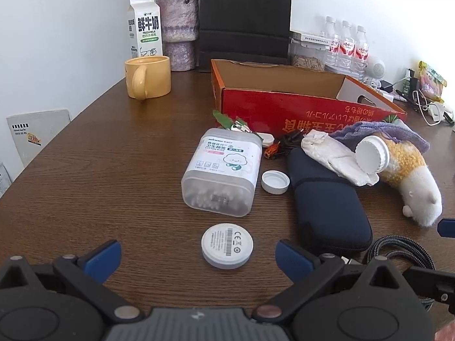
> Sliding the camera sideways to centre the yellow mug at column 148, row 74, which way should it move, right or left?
left
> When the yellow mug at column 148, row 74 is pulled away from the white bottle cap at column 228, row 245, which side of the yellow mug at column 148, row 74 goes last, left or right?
right
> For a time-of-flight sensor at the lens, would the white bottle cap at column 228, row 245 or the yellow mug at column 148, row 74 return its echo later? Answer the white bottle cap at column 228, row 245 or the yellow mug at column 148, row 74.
the yellow mug
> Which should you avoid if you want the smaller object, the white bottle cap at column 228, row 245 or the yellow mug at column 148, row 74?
the yellow mug
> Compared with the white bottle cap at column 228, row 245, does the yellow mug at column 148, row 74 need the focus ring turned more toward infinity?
yes
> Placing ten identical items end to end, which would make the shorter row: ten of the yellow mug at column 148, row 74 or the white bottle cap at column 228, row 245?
the white bottle cap
